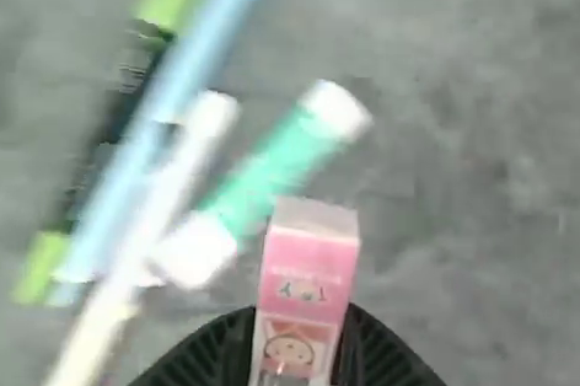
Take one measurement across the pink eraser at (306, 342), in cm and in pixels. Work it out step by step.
Physical size: about 1.8 cm
Edge pixels: (253, 334), (336, 348)
Size in the image = sqrt((336 - 253)^2 + (348 - 334)^2) = 84 px
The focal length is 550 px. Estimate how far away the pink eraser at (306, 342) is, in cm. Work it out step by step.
Distance from the camera = focal length * physical size / size in the image = 550 * 1.8 / 84 = 11.8 cm
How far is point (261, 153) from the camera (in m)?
0.188
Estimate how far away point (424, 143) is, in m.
0.203
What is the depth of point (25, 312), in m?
0.197
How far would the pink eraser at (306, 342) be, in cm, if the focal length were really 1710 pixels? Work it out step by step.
Distance from the camera = focal length * physical size / size in the image = 1710 * 1.8 / 84 = 36.6 cm
